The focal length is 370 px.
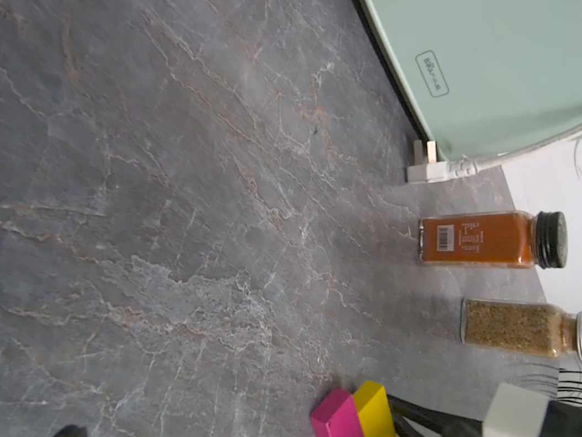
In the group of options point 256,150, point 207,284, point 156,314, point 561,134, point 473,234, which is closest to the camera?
point 156,314

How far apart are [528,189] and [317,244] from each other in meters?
0.56

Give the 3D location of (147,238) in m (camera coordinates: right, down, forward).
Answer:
(-0.066, 0.009, 0.164)

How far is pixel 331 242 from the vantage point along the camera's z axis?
0.27 m

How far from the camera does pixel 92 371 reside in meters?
0.14

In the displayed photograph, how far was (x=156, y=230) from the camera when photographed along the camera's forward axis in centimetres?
16.7

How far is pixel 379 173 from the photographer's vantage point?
318 millimetres

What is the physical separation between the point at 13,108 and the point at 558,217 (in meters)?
0.35

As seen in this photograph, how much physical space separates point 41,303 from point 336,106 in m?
0.22

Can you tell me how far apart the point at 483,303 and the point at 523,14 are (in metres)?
0.28

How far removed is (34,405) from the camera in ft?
0.42

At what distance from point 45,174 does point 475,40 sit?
0.913 ft

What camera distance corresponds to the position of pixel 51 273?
134 mm

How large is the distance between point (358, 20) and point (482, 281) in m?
0.35

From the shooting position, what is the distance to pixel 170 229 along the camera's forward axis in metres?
0.17

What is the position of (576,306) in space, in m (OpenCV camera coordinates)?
(0.595, 0.174, 0.828)

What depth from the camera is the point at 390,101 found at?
1.101ft

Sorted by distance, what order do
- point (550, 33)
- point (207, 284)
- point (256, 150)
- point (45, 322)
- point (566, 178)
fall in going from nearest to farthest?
point (45, 322) < point (207, 284) < point (256, 150) < point (550, 33) < point (566, 178)

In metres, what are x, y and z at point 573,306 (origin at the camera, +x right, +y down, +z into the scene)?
(0.591, 0.176, 0.831)

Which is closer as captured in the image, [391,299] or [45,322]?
[45,322]

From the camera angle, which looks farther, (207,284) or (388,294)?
(388,294)

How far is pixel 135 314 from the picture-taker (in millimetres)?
157

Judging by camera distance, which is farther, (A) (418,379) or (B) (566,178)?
(B) (566,178)
